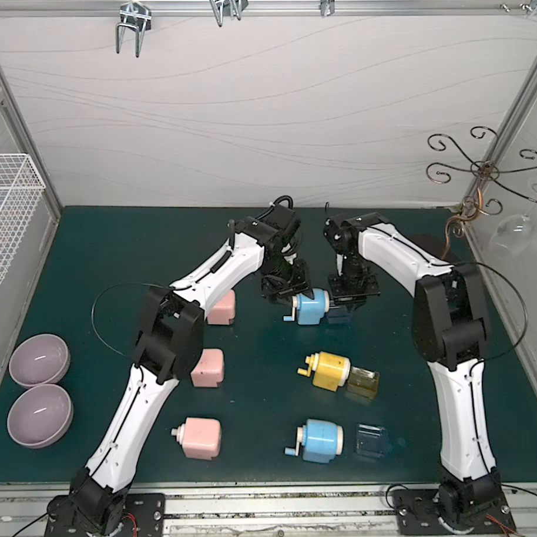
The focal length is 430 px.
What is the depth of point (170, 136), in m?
1.092
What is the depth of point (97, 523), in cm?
64.1
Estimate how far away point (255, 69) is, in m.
0.943
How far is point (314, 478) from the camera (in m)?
0.795
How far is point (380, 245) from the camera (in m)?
0.720
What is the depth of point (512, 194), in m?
0.831
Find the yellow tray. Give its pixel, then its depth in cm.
(363, 384), 90.7 cm
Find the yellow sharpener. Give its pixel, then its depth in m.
(329, 371), 0.851 m
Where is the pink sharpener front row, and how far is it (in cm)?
(200, 438), 77.2 cm
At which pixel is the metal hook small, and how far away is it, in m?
(326, 1), 0.801 m
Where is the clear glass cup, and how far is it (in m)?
(513, 234), 0.886 m
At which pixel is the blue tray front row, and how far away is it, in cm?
(372, 440), 83.7 cm
